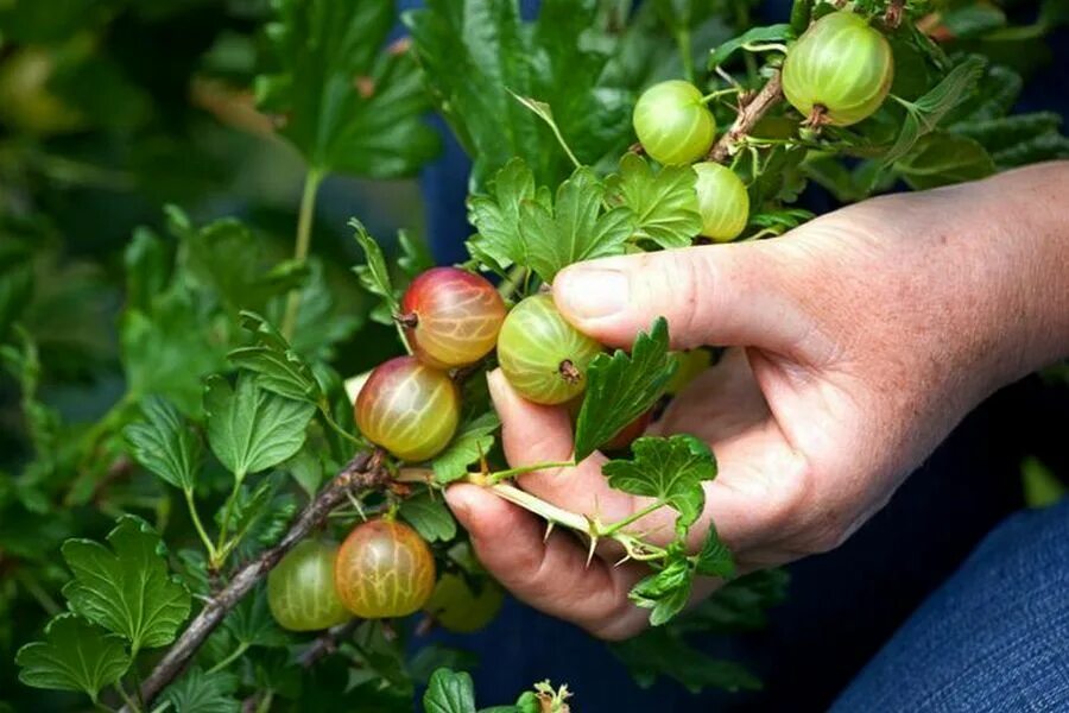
Which one is closer up, the red-striped gooseberry seen at (409, 409) or the stem seen at (302, 246)? Answer in a sentence.
Answer:
The red-striped gooseberry seen at (409, 409) and the stem seen at (302, 246) differ in depth, and the closer of them is the red-striped gooseberry.
What depth would a depth sensor at the camera report for the ripe gooseberry seen at (839, 70)? Answer in a sentence.
Answer:
Looking through the camera, the ripe gooseberry seen at (839, 70) is about 47.8 centimeters away.
Find the distance between the lobed leaf seen at (622, 387) and the camera. Answer in a sentence.
Answer:
Along the camera's viewing axis, the lobed leaf seen at (622, 387) is 47.2 centimeters out.
Less than 30 centimeters between the lens and pixel (649, 521)?
Answer:
no
Estimate how far from the lens pixel (543, 344) is. Answer in a sentence.
Answer:
The z-distance from the camera to pixel (543, 344) is 48.1 centimeters.
Tell me the distance between the camera and pixel (126, 579). Answer in a sentence.
Answer:
From the lens, pixel (126, 579) is about 49.1 centimeters away.
How far is pixel (621, 196) from where the picture was taken? Answer in a sentence.
Answer:
The depth of pixel (621, 196) is 50.3 centimeters.
